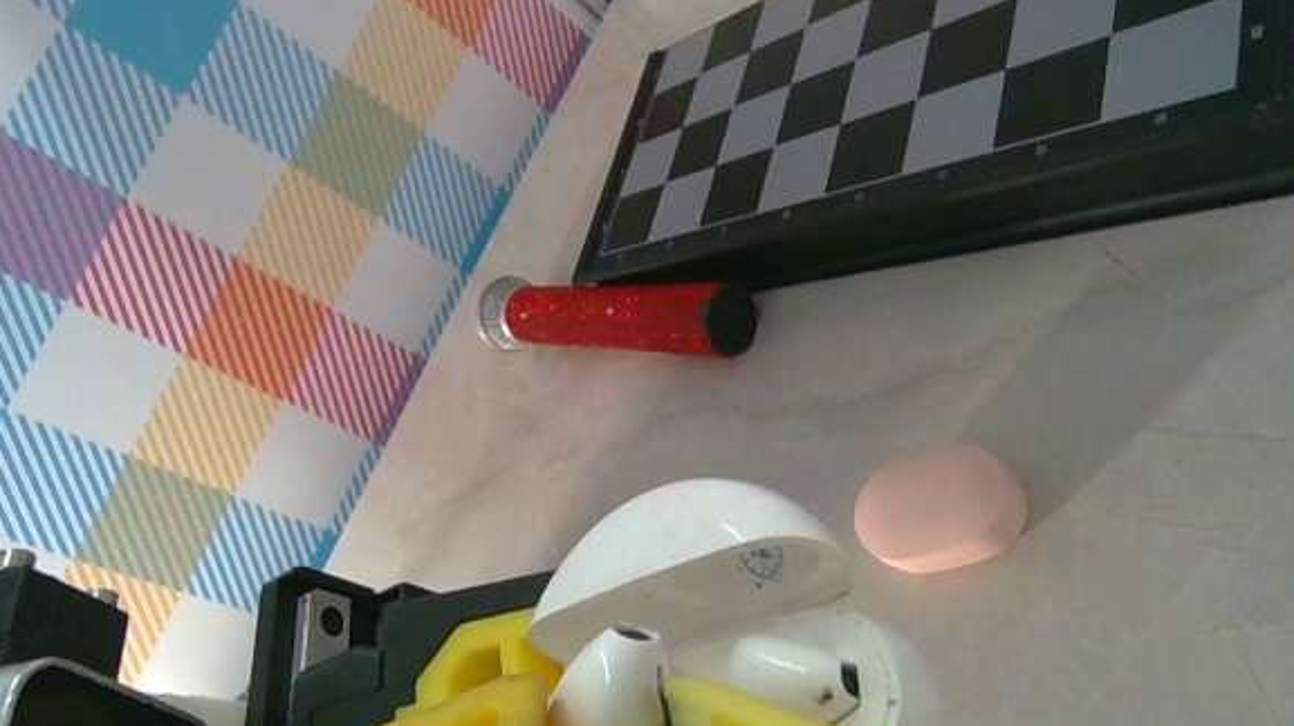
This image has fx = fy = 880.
Does the pink pebble-shaped case at (945, 509) fall inside the right half of the frame?
Answer: Yes
If something struck the pink pebble-shaped case at (945, 509) on its left as seen in the photo, would the pink pebble-shaped case at (945, 509) move toward the edge or the middle of the frame?
Answer: The edge
If one arm comes in from the left edge of the photo and another from the right, which arm is nearer to the chessboard at (1068, 52), left or right?
Answer: Right
